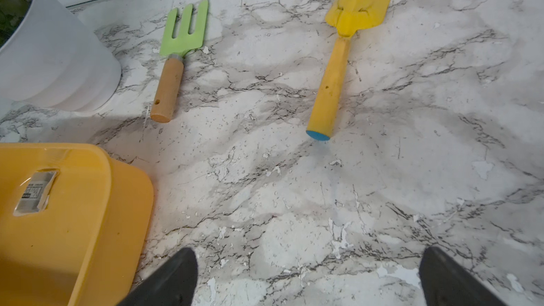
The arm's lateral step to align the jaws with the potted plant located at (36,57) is 0.285 m to the left.
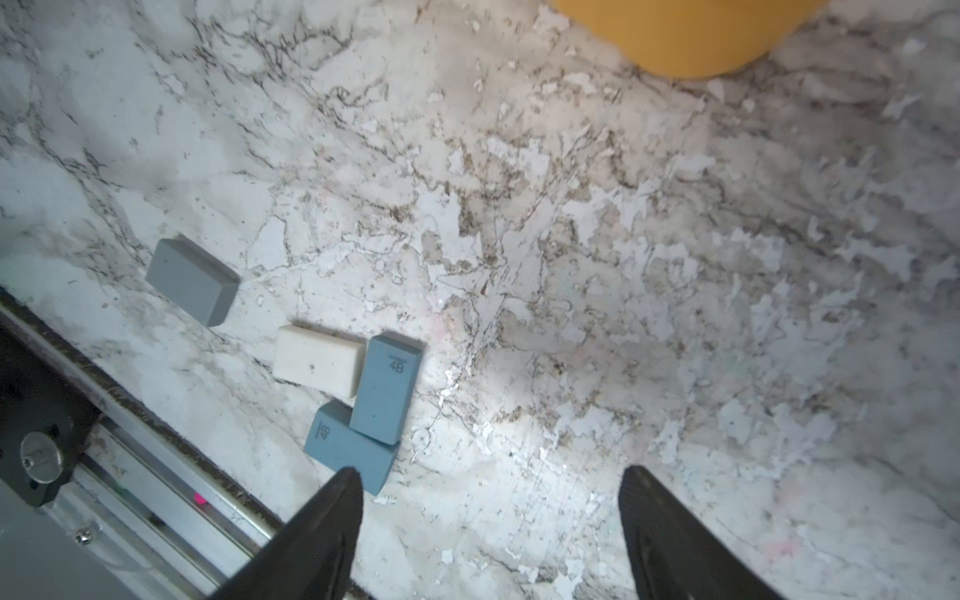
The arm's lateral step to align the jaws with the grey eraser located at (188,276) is 0.154 m to the left.
